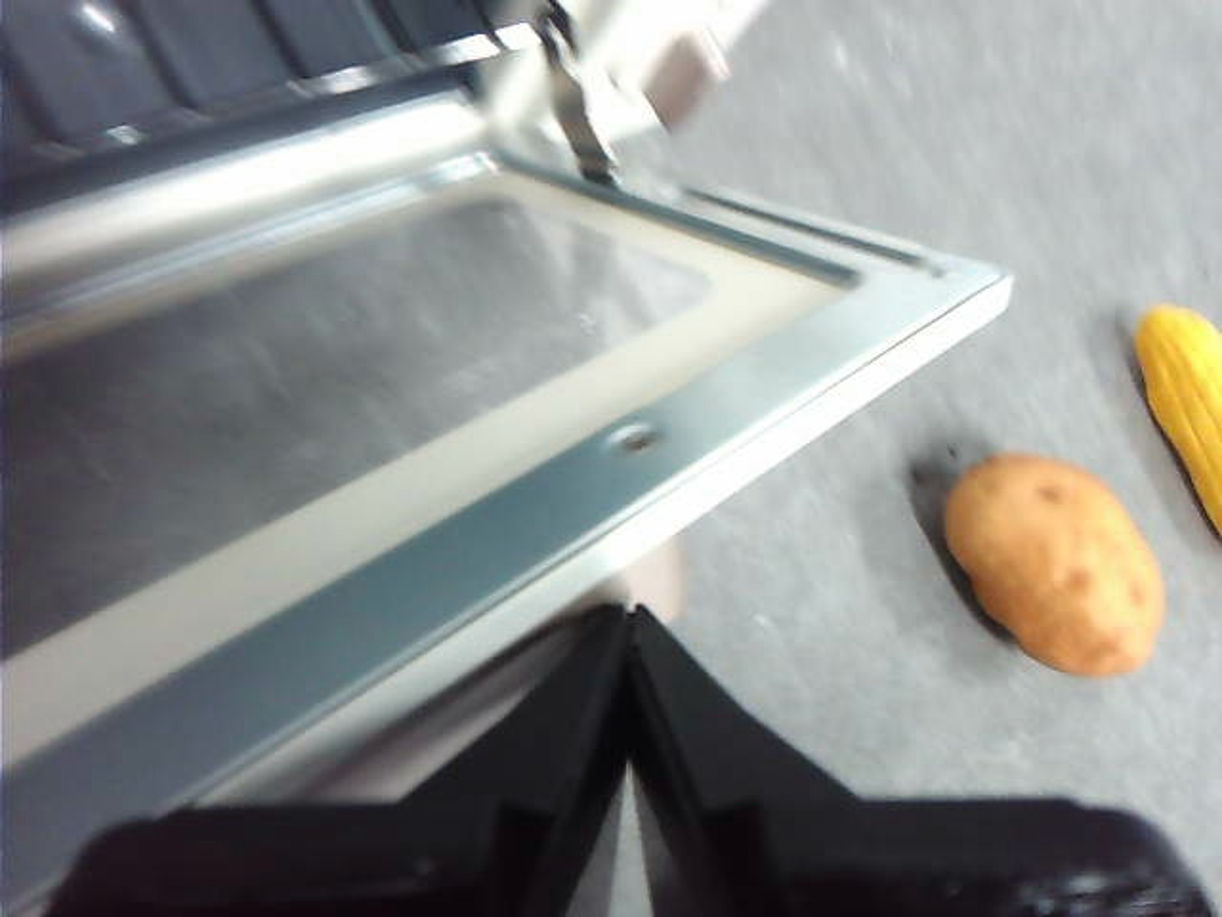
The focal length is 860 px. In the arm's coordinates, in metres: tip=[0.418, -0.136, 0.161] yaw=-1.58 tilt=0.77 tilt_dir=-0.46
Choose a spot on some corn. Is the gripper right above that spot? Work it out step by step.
Corn: pixel (1177, 342)
Spot straight below the gripper: (430, 708)
Offset right in the image ~ 0.345 m
Offset up in the image ~ 0.172 m
Image right, in the arm's axes = (cos(yaw), sin(yaw)) = (cos(-1.58), sin(-1.58)) = (-0.009, -1.000)
Image up, in the arm's axes = (-sin(yaw), cos(yaw)) = (1.000, -0.009)
Move = offset right * image right + offset up * image up = 0.345 * (-0.009, -1.000) + 0.172 * (1.000, -0.009) = (0.169, -0.347) m
Goal = tip + move = (0.418, -0.136) + (0.169, -0.347) = (0.587, -0.483) m
Distance to move = sqrt(0.169**2 + (-0.347)**2) = 0.386 m
Lined up (within 0.02 m)? 0.386 >= 0.02, so no
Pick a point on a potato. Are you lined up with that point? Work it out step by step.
Potato: pixel (1054, 554)
Spot straight below the gripper: (430, 708)
Offset right in the image ~ 0.215 m
Offset up in the image ~ 0.054 m
Image right, in the arm's axes = (cos(yaw), sin(yaw)) = (cos(-1.58), sin(-1.58)) = (-0.009, -1.000)
Image up, in the arm's axes = (-sin(yaw), cos(yaw)) = (1.000, -0.009)
Move = offset right * image right + offset up * image up = 0.215 * (-0.009, -1.000) + 0.054 * (1.000, -0.009) = (0.052, -0.215) m
Goal = tip + move = (0.418, -0.136) + (0.052, -0.215) = (0.470, -0.351) m
Distance to move = sqrt(0.052**2 + (-0.215)**2) = 0.221 m
Lined up (within 0.02 m)? 0.221 >= 0.02, so no
